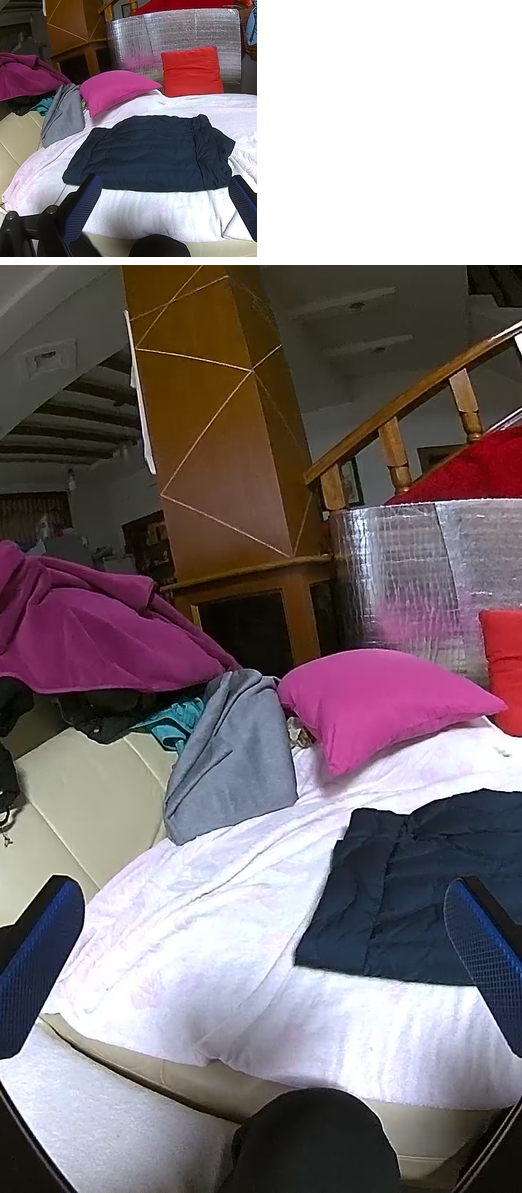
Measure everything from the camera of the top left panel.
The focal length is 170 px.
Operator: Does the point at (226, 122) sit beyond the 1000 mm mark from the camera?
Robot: No.
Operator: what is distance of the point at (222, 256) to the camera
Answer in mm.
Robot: 243 mm.
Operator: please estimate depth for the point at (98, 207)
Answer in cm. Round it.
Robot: 40 cm.
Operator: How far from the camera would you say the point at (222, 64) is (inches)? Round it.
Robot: 38 in.
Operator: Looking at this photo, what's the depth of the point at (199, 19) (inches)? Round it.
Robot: 34 in.
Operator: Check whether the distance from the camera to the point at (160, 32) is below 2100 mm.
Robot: Yes.
